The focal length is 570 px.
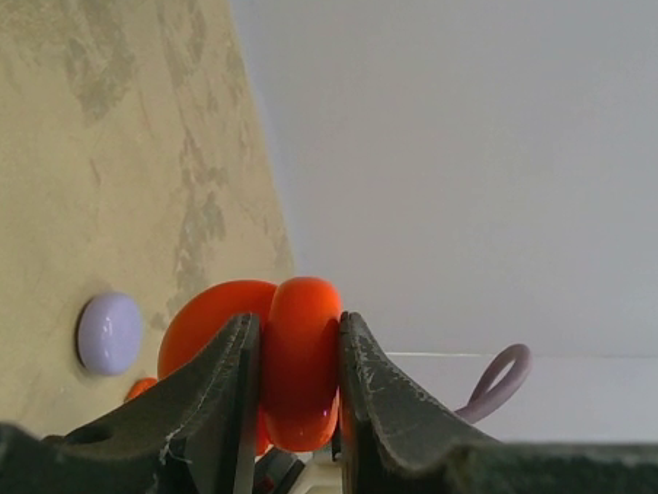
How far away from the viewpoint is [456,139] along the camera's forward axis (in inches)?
27.97

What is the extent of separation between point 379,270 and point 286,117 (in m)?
0.311

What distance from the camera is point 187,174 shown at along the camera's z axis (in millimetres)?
472

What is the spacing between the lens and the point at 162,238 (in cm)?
42.9

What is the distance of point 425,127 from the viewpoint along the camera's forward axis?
2.302 feet

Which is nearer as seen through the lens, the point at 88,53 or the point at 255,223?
the point at 88,53

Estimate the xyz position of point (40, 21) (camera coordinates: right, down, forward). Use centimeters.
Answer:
(-15.0, -11.7, 28.7)

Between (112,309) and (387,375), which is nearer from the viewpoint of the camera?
(387,375)

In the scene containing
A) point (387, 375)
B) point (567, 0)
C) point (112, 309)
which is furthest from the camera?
point (567, 0)

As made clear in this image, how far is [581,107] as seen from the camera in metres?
0.658

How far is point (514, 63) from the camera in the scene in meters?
0.628

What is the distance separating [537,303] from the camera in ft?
3.054

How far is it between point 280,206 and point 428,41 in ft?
0.981

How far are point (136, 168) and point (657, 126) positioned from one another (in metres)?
0.602

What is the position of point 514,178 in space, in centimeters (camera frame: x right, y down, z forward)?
(24.6, -9.1, 74.7)

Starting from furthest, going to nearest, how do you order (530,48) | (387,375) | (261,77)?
(261,77) > (530,48) > (387,375)

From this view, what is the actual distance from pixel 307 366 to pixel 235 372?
0.110 feet

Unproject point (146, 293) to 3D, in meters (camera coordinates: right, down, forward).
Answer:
(-0.130, 0.033, 0.402)

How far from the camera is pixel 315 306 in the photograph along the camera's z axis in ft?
0.461

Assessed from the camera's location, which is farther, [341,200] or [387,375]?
[341,200]

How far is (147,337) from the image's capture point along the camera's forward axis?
40.5 centimetres

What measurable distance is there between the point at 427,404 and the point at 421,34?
1.949 feet

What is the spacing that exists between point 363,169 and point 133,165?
0.421 meters
